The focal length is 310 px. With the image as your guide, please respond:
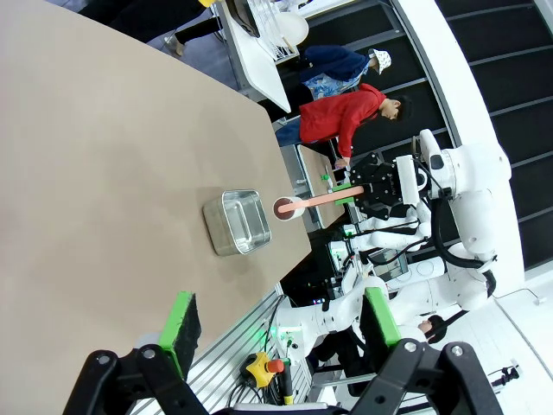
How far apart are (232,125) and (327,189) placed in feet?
5.64

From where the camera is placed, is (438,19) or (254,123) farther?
(438,19)

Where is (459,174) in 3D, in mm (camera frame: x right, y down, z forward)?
(323, -67, 485)

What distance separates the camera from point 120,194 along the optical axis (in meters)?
0.41

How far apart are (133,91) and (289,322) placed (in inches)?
33.46

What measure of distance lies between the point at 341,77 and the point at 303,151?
87.7 cm

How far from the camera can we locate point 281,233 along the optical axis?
0.95 metres

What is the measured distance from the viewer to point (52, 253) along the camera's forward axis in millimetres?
283

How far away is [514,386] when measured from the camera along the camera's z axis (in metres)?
2.15

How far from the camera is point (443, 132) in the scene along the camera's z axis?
3838 mm

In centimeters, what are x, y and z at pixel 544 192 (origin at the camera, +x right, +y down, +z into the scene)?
(382.5, -28.5, 327.2)

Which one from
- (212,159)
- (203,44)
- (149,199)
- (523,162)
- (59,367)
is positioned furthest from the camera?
(523,162)

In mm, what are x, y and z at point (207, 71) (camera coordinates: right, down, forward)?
(-641, -1337, 2729)

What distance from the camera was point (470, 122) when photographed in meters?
3.55

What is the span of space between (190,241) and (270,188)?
473 mm

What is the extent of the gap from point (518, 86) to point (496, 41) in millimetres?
740

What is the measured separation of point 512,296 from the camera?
3560 mm

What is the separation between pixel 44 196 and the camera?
0.29 m

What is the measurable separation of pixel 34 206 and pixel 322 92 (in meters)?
2.64

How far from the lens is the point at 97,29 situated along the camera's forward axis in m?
0.42

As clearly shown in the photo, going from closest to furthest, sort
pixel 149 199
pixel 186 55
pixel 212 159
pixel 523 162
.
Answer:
pixel 149 199
pixel 212 159
pixel 186 55
pixel 523 162

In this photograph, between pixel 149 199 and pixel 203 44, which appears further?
pixel 203 44

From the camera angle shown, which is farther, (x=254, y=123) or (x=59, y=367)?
(x=254, y=123)
